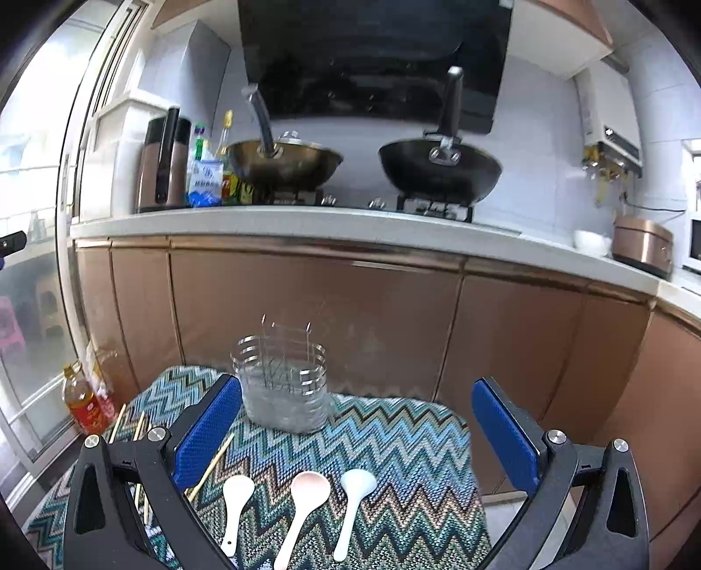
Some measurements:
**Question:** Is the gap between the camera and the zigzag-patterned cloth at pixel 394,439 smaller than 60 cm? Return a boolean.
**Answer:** true

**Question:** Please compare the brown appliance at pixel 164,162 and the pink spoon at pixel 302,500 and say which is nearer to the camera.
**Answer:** pink spoon

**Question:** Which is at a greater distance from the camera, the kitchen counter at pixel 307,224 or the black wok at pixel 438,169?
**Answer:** black wok

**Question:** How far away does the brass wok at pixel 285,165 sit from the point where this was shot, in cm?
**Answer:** 58.0

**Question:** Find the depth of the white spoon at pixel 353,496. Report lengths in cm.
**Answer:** 27.5

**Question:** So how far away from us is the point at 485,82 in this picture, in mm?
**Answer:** 607

